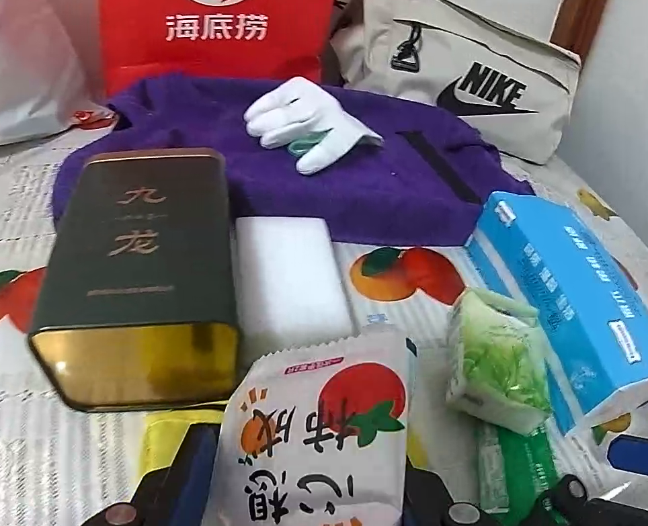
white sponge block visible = yep
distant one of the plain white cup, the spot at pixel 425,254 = no plain white cup in view
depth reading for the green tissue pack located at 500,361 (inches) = 7.1
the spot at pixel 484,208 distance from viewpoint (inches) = 10.8
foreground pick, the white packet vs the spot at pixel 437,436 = white packet
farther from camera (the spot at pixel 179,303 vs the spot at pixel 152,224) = spot at pixel 152,224
